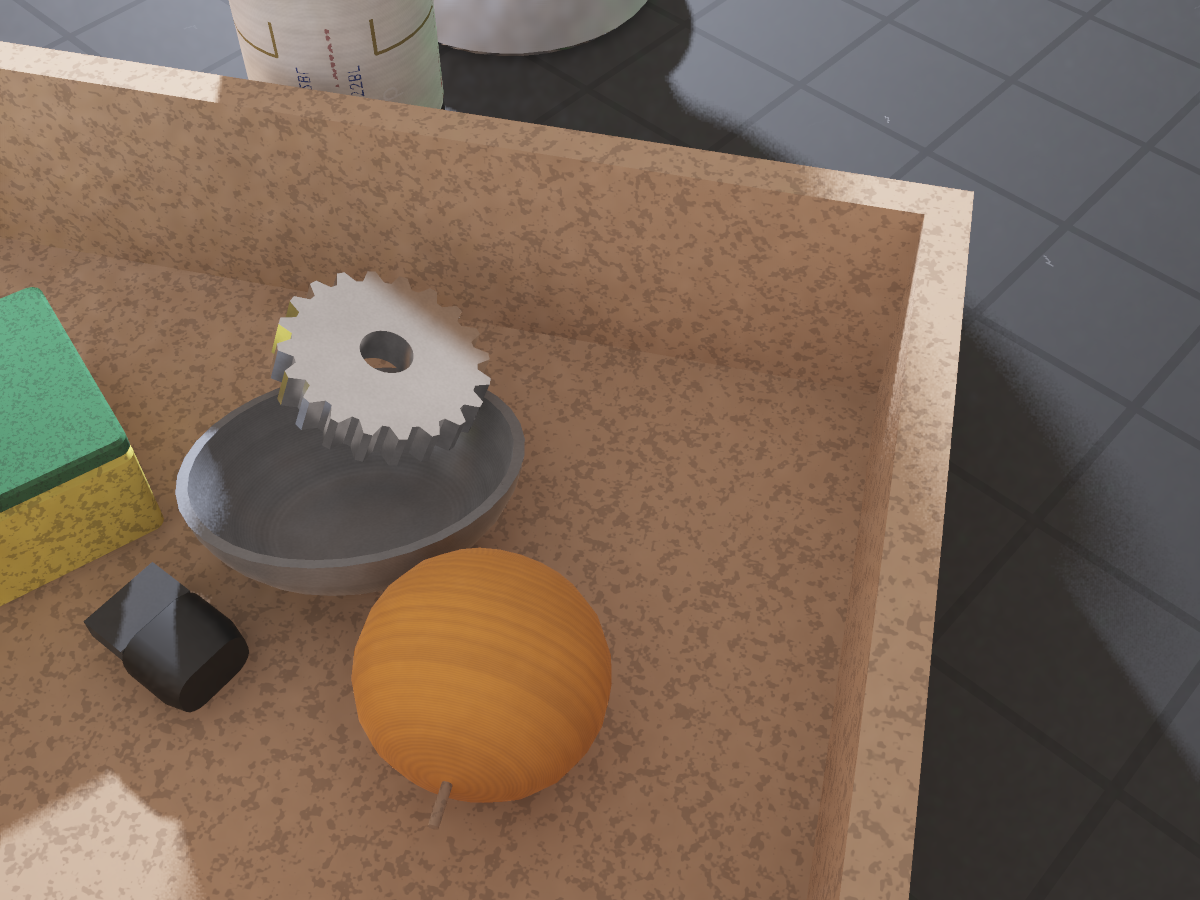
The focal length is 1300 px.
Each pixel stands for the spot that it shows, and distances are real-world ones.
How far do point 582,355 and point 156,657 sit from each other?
0.156 metres

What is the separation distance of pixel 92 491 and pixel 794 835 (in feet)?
0.649

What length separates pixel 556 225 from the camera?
373mm

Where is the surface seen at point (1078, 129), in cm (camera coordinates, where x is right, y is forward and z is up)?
(17.5, 47.8, 11.7)

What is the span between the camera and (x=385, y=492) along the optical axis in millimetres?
366

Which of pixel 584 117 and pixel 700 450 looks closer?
pixel 700 450

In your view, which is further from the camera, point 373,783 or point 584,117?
point 584,117

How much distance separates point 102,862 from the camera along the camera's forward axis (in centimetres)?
30.7

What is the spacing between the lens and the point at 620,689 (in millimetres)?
335

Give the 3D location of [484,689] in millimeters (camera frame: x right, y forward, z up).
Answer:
(-24, 274, -50)

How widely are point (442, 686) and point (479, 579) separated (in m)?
0.025

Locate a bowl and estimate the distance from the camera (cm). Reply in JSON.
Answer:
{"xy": [341, 498], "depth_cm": 36.4}

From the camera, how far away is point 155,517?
0.359m

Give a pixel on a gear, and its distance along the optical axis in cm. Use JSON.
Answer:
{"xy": [365, 394], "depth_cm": 33.7}

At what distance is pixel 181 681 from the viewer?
12.54 inches

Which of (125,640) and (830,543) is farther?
(830,543)

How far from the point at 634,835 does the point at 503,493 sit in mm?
88

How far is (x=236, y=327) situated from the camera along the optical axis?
412mm

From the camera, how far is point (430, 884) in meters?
0.304
